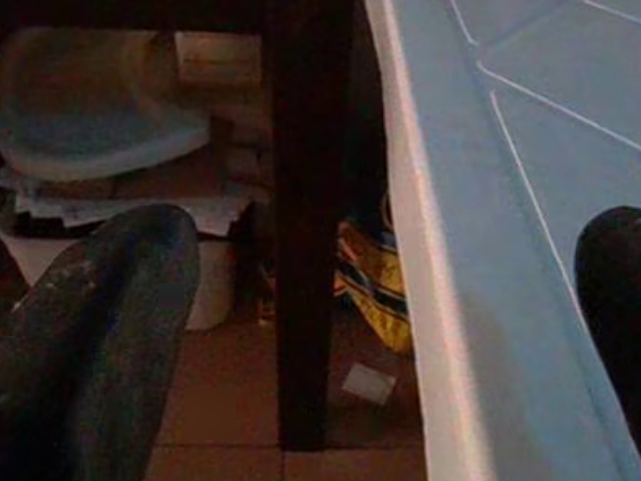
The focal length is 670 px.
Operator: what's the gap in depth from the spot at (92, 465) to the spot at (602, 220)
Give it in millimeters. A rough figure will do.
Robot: Approximately 32 mm.
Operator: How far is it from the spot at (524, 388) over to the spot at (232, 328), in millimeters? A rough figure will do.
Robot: Roughly 902 mm in a straight line.
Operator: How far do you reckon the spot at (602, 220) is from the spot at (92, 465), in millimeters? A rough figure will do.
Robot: 77 mm
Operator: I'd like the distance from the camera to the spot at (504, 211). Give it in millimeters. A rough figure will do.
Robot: 188 mm or so.
